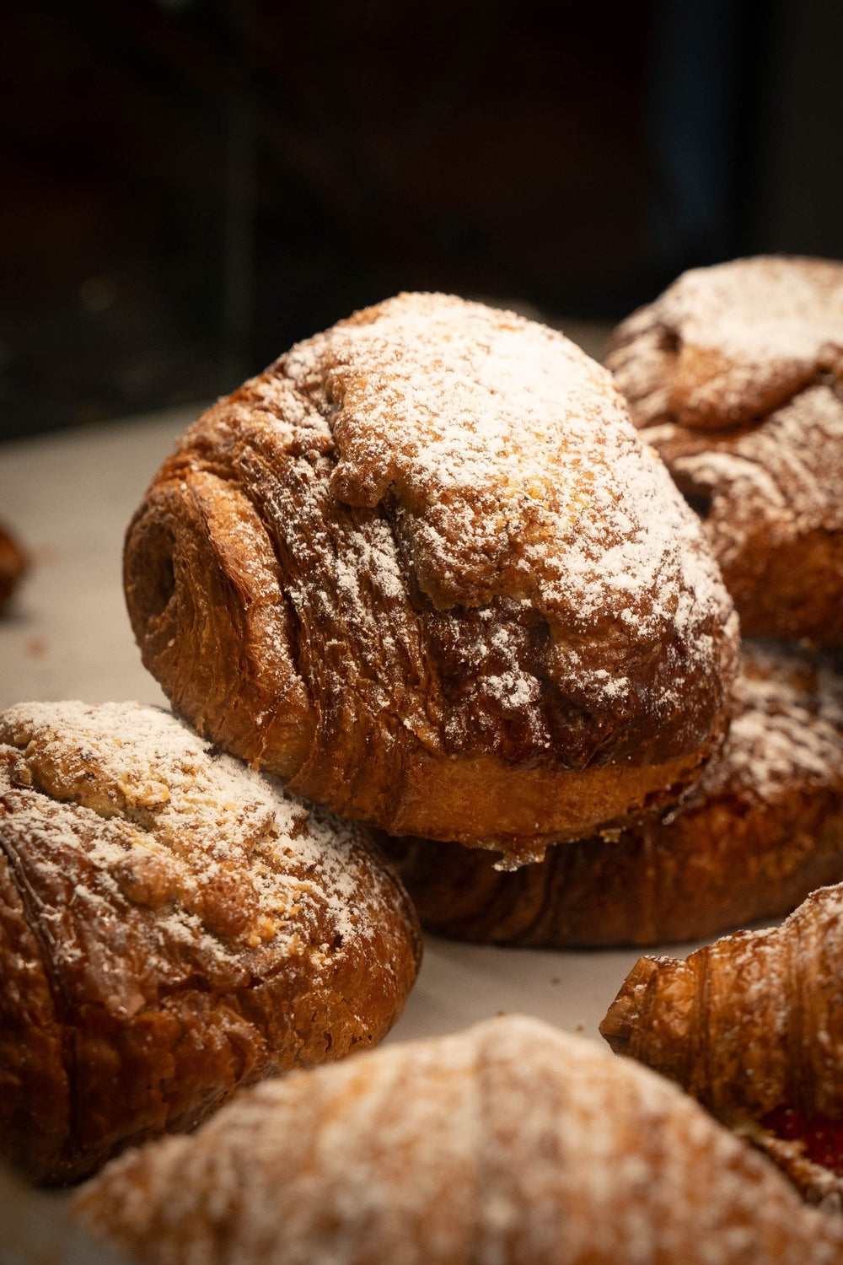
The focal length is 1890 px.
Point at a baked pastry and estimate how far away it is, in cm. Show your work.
Pixel: (433, 584)
Opposite edges: (171, 457), (722, 725)
Span in the image = √((722 − 171)² + (725 − 457)²) = 613 px
Real span ≈ 10.5 cm
Distance from the camera = focal length × real span / span in the image = 1890 × 10.5 / 613 = 32.4 cm
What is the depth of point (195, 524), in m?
0.331
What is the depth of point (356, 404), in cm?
32.8
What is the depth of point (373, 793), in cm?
32.4
